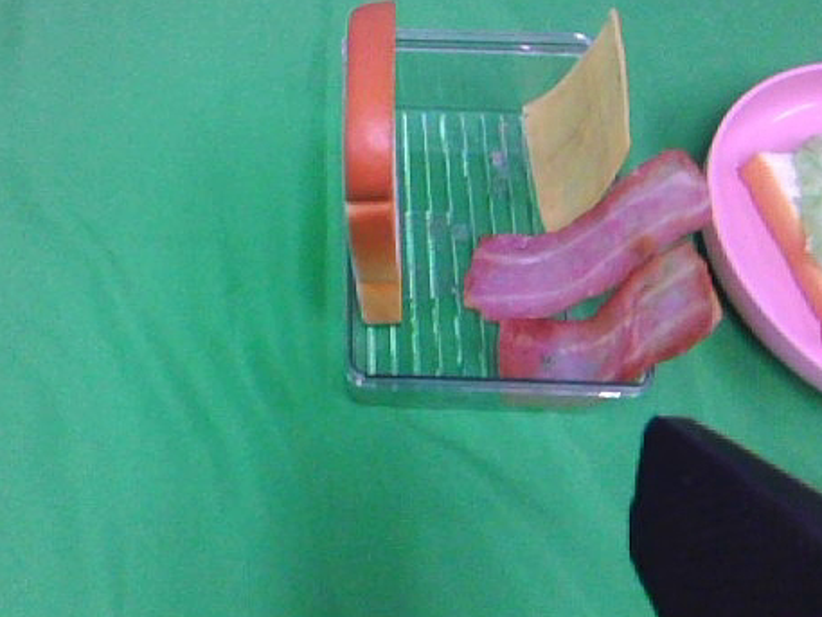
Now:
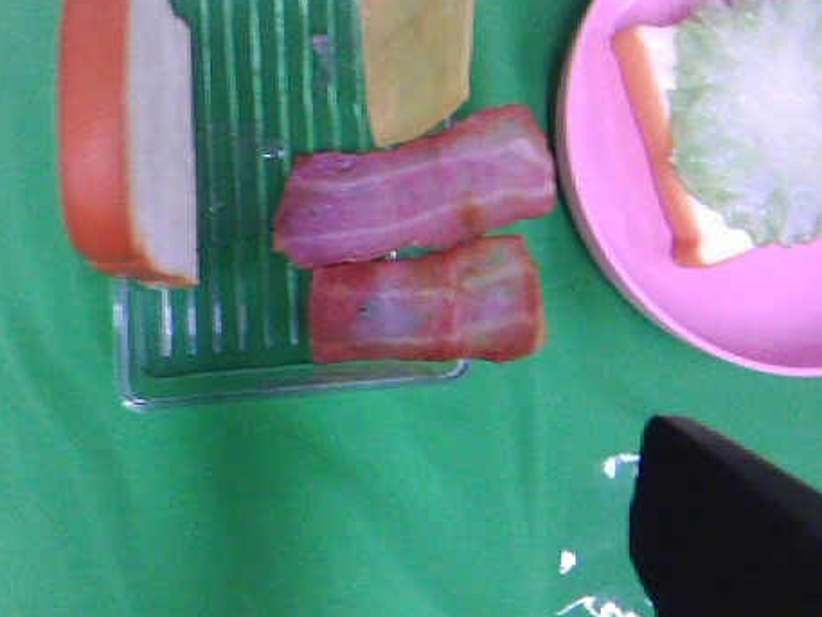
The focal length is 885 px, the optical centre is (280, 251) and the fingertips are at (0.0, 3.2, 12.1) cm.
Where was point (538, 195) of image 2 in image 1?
[699, 210]
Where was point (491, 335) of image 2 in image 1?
[671, 332]
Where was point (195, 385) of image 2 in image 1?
[401, 384]
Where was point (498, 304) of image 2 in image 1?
[674, 304]
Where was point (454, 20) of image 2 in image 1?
[611, 110]
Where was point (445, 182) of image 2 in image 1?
[614, 231]
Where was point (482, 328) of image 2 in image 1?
[662, 331]
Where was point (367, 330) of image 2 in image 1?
[550, 376]
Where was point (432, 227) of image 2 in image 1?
[605, 273]
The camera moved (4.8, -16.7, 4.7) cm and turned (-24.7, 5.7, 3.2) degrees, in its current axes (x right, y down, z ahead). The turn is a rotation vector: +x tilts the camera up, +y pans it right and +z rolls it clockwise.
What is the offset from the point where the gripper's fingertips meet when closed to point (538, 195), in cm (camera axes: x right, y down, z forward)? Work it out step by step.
Match in image 1: (699, 210)
Lens distortion: small
Corrected for the turn = (699, 210) rotated by (24.7, -5.7, -3.2) degrees = (626, -220)
Shift in y = -220 - 195 = -415 px
Pixels from centre = -220 - 251 = -471 px
Depth = (focal length × move down - pixels from centre × move ahead) / shift = (885 × (-16.7) - (-471) × 4.7) / (-415) = (-14779.5 - (-2213.7)) / (-415) = -12565.8 / (-415) = 30.3 cm
Right of the camera = (x - centre x) × depth / focal length = (538 - 280) × 30.3 / 885 = 8.8 cm
Down from the camera = (y - centre y) × depth / focal length = (195 - 251) × 30.3 / 885 = -1.9 cm
From the fingertips = (right, down, depth) - fingertips = (8.8, -1.9, 30.3) - (0.0, 3.2, 12.1) = (8.8, -5.1, 18.2) cm
Between the fingers? no
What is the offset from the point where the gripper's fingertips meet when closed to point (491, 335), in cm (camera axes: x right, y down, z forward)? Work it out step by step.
Match in image 1: (671, 332)
Lens distortion: small
Corrected for the turn = (671, 332) rotated by (24.7, -5.7, -3.2) degrees = (582, -78)
Shift in y = -78 - 335 = -413 px
Pixels from centre = -78 - 251 = -329 px
Depth = (focal length × move down - pixels from centre × move ahead) / shift = (885 × (-16.7) - (-329) × 4.7) / (-413) = (-14779.5 - (-1546.3)) / (-413) = -13233.2 / (-413) = 32.0 cm
Right of the camera = (x - centre x) × depth / focal length = (491 - 280) × 32.0 / 885 = 7.6 cm
Down from the camera = (y - centre y) × depth / focal length = (335 - 251) × 32.0 / 885 = 3.0 cm
From the fingertips = (right, down, depth) - fingertips = (7.6, 3.0, 32.0) - (0.0, 3.2, 12.1) = (7.6, -0.2, 19.9) cm
Between the fingers? no
